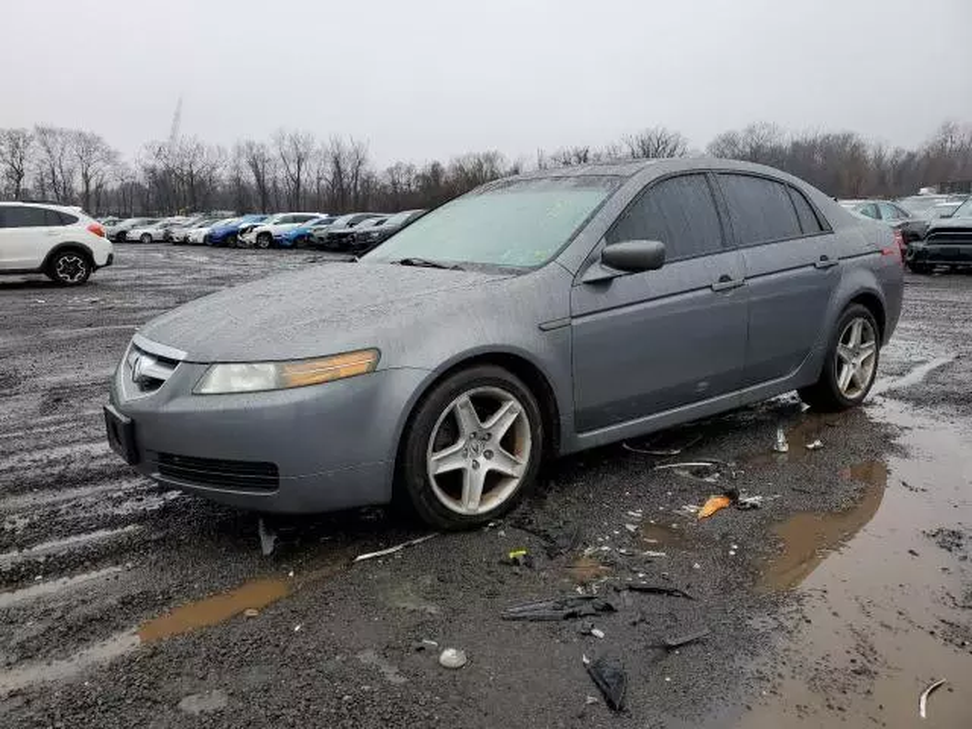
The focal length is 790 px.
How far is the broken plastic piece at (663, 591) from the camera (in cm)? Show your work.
Opposite edges: (625, 588), (693, 596)
Actual size ≈ 24.8 cm
Apparent size = √((693 - 625)² + (596 - 588)²) = 68 px
Depth = focal length × actual size / apparent size = 790 × 24.8 / 68 = 288.1 cm
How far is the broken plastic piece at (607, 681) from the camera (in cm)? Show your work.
Opposite edges: (587, 657), (622, 711)
Actual size ≈ 19.3 cm
Apparent size = √((622 - 587)² + (711 - 657)²) = 64 px
Depth = focal length × actual size / apparent size = 790 × 19.3 / 64 = 238.2 cm
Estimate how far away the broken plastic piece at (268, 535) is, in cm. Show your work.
Opposite edges: (261, 517), (268, 557)
Actual size ≈ 17.0 cm
Apparent size = √((268 - 261)² + (557 - 517)²) = 41 px
Depth = focal length × actual size / apparent size = 790 × 17.0 / 41 = 327.6 cm
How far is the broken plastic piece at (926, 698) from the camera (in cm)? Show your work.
Opposite edges: (943, 678), (920, 718)
Actual size ≈ 13.3 cm
Apparent size = √((943 - 920)² + (718 - 678)²) = 46 px
Depth = focal length × actual size / apparent size = 790 × 13.3 / 46 = 228.4 cm
